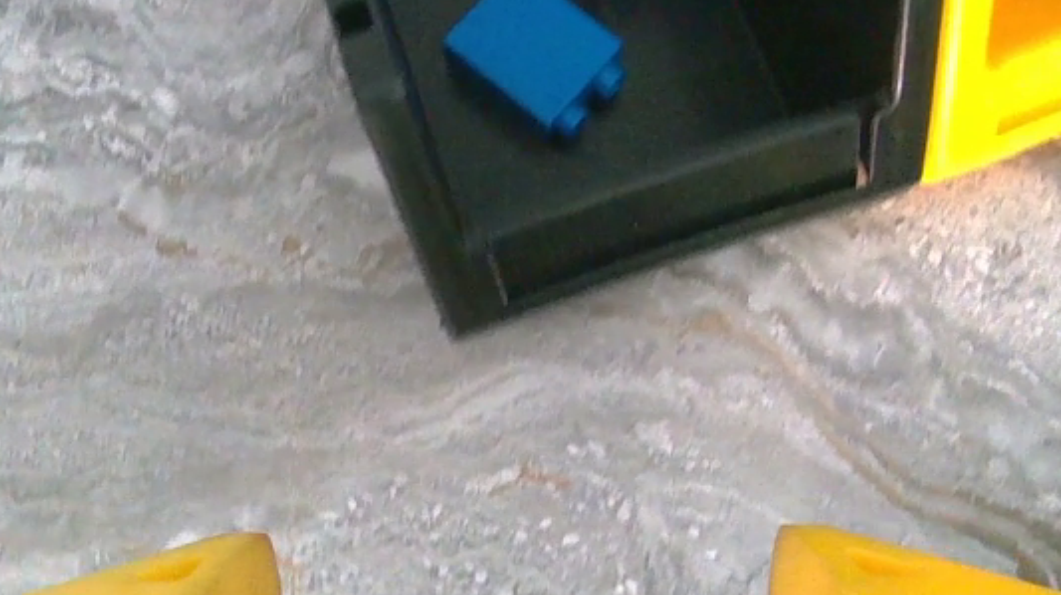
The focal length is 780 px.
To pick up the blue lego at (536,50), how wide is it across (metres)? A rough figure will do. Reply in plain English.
The estimated width of the blue lego at (536,50) is 0.04 m.
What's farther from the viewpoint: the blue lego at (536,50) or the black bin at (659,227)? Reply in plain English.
Comparing the black bin at (659,227) and the blue lego at (536,50), the more distant object is the blue lego.
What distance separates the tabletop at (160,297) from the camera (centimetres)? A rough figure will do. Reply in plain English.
The tabletop at (160,297) lies at roughly 22 cm from the camera.
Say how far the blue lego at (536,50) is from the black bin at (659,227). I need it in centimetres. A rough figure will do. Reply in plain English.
The distance separating the blue lego at (536,50) and the black bin at (659,227) is roughly 6 cm.
